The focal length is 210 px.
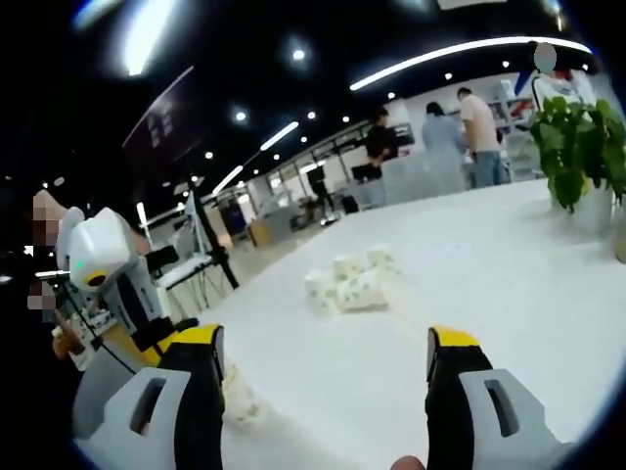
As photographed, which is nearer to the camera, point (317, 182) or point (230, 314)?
point (230, 314)

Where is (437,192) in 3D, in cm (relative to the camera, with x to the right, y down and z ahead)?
(61.2, -24.4, 97.5)

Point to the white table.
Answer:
(509,284)

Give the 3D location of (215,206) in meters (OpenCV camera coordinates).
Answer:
(-2.998, -0.886, 5.187)

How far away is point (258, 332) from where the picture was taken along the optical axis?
1.315ft

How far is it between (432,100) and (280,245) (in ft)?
17.251

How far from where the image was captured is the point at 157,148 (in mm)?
567

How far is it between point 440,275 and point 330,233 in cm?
71.0

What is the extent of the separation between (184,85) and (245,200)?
5.333 metres

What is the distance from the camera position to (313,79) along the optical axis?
298.4 cm

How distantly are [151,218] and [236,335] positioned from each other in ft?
21.441

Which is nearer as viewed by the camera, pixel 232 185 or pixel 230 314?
pixel 230 314

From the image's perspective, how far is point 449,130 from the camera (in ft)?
5.519

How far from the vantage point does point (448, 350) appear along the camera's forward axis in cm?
7.5

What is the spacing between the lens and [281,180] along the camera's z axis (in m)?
5.689

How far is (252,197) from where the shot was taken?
18.231ft

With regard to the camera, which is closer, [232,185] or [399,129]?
[399,129]

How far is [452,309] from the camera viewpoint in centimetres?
26.1
